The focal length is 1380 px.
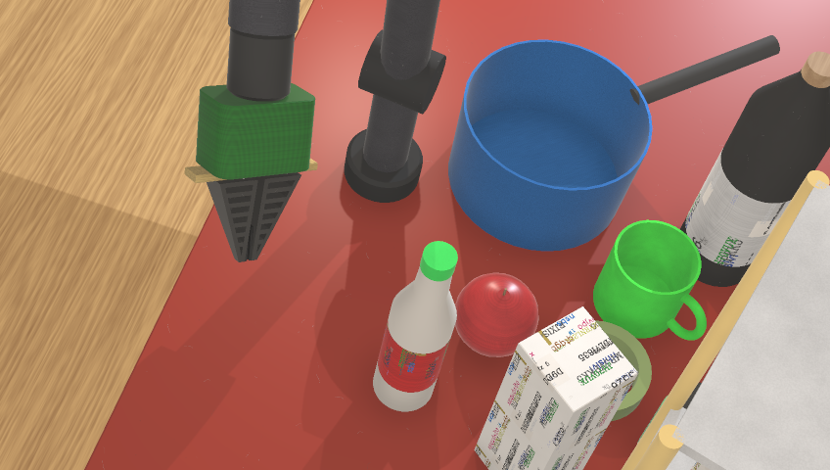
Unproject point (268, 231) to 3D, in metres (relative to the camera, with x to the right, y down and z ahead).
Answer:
(-0.108, -0.003, 1.015)

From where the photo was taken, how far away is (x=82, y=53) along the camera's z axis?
2753mm

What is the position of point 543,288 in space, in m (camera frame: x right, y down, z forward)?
(0.135, 0.056, 1.444)

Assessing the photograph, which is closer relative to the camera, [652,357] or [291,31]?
[291,31]

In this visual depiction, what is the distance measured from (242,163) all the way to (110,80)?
184.6cm

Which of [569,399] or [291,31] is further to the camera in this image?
[569,399]

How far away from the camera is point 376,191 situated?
4.776 ft

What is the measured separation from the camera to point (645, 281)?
4.800 ft

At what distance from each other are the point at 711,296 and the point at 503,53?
34.0 cm

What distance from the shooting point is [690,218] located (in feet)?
4.764

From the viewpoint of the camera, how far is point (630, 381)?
45.80 inches

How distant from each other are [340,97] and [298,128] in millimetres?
580

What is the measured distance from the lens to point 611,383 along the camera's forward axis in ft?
3.764

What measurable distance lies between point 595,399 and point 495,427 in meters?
0.153

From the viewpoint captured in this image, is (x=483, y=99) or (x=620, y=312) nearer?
(x=620, y=312)

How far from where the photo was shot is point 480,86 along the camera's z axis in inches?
58.73

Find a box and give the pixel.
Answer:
(556, 398)

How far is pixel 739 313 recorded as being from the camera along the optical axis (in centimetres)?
74.8
